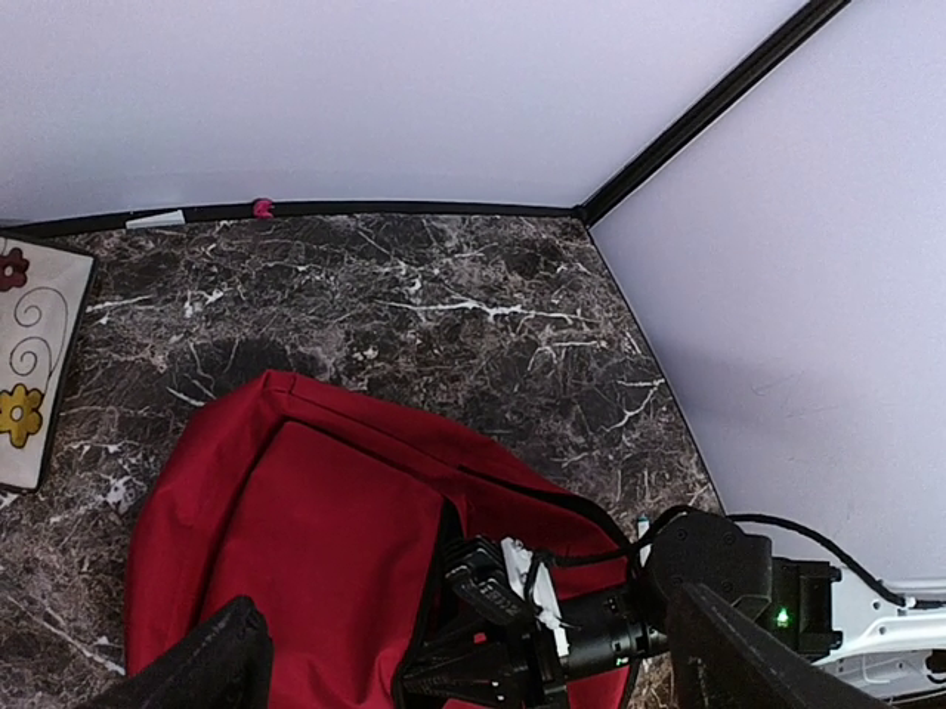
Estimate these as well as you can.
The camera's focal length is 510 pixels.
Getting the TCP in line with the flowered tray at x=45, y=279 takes 35.2 cm left and 1.5 cm up.
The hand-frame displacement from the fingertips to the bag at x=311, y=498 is 11.1 cm left, 14.6 cm down and 21.0 cm forward.
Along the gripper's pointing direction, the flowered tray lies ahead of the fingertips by 25.6 cm.
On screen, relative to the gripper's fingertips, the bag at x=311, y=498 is higher.
